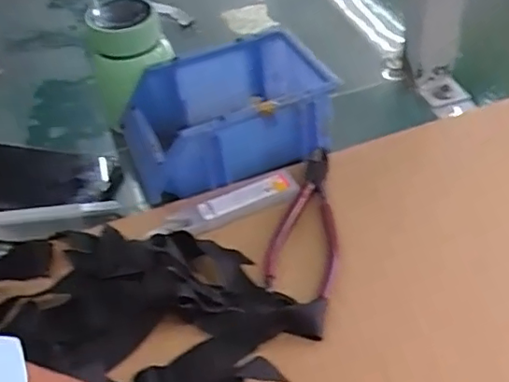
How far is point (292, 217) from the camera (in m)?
0.446
